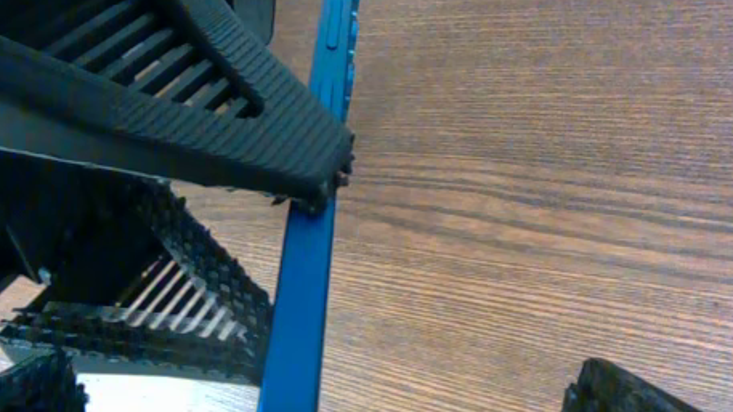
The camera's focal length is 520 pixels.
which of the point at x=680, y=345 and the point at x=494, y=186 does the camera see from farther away point at x=494, y=186
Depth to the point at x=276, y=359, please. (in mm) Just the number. 70
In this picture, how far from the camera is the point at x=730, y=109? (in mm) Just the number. 214
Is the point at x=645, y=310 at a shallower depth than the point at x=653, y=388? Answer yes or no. No
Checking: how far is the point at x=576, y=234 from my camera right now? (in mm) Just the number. 226
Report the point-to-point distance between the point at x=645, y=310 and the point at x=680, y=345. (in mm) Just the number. 17
